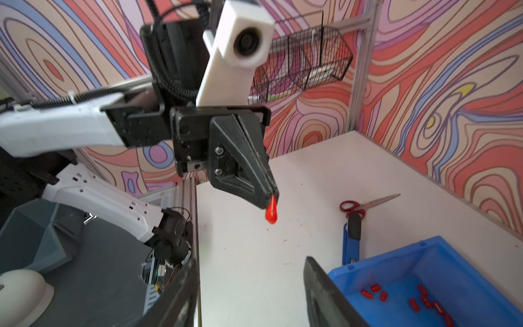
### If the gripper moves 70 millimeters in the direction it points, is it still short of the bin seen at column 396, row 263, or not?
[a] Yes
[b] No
[a] Yes

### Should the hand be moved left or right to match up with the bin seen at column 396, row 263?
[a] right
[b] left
[a] right

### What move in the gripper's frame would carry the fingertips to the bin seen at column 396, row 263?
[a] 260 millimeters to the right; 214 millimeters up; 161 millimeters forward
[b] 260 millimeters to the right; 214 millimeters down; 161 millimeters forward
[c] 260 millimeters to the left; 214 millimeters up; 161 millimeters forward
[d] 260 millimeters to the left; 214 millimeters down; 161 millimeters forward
[b] 260 millimeters to the right; 214 millimeters down; 161 millimeters forward

